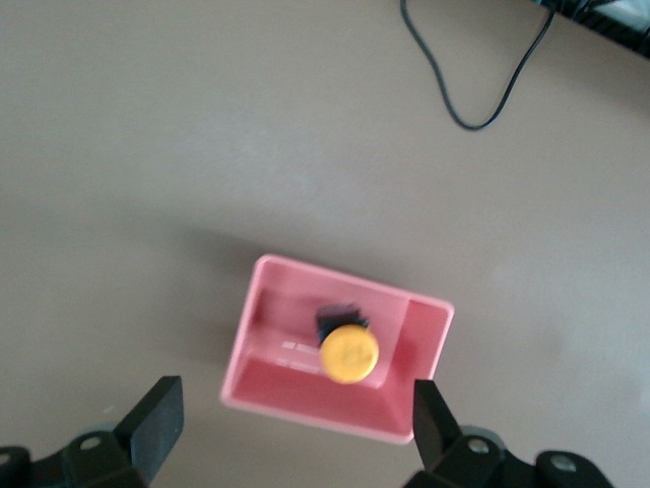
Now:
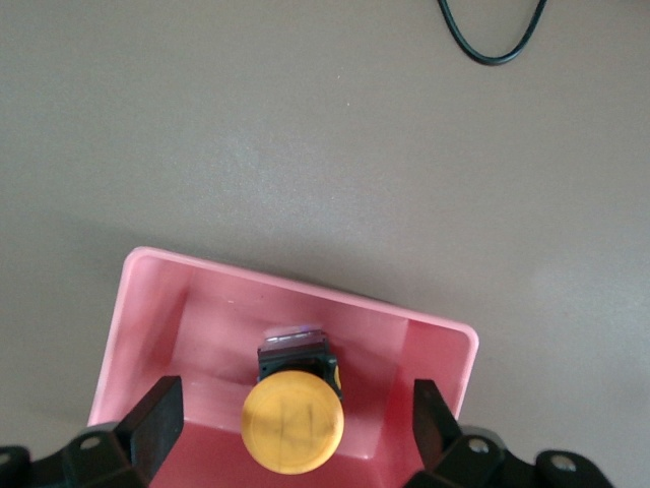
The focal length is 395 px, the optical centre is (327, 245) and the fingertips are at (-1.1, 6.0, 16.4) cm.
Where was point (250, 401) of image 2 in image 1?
[326, 342]
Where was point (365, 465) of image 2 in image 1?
[377, 391]
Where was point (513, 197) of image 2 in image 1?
[482, 220]
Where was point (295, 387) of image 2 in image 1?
[352, 335]
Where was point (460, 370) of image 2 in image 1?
[441, 330]
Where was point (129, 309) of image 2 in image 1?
[257, 291]
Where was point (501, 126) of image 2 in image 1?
[477, 171]
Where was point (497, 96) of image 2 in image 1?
[475, 150]
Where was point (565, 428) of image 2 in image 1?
[506, 371]
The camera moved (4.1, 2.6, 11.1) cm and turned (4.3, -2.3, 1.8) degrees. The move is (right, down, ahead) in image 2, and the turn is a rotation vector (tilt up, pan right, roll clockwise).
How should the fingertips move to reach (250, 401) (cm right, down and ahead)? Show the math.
Same point in image 1: (326, 342)
Lens distortion: small
With the camera's turn undone = (326, 342) rotated by (-4.3, 2.3, -1.8) degrees = (346, 374)
Parallax in x = 346 - 250 = 96 px
Pixels from centre = 346 - 327 = 19 px
Depth = (focal length * move right - pixels from centre * move ahead) / parallax = (395 * 4.1 - 19 * 11.1) / 96 = (1619.5 - 210.9) / 96 = 1408.6 / 96 = 14.7 cm
Right of the camera = (x - centre x) * depth / focal length = (250 - 327) * 14.7 / 395 = -2.9 cm
Down from the camera = (y - centre y) * depth / focal length = (401 - 245) * 14.7 / 395 = 5.8 cm
From the fingertips = (right, down, depth) - fingertips = (-2.9, 5.8, 14.7) - (-1.1, 6.0, 16.4) = (-1.8, -0.2, -1.7) cm
Between the fingers? yes
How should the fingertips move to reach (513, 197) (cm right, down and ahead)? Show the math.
Same point in image 1: (482, 220)
Lens distortion: small
With the camera's turn undone = (482, 220) rotated by (-4.3, 2.3, -1.8) degrees = (500, 244)
Parallax in y = 244 - 197 = 47 px
Pixels from centre = 244 - 245 = -1 px
Depth = (focal length * move down - pixels from centre * move ahead) / parallax = (395 * 2.6 - (-1) * 11.1) / 47 = (1027 - (-11.1)) / 47 = 1038.1 / 47 = 22.1 cm
Right of the camera = (x - centre x) * depth / focal length = (513 - 327) * 22.1 / 395 = 10.4 cm
Down from the camera = (y - centre y) * depth / focal length = (197 - 245) * 22.1 / 395 = -2.7 cm
From the fingertips = (right, down, depth) - fingertips = (10.4, -2.7, 22.1) - (-1.1, 6.0, 16.4) = (11.5, -8.7, 5.7) cm
Between the fingers? no
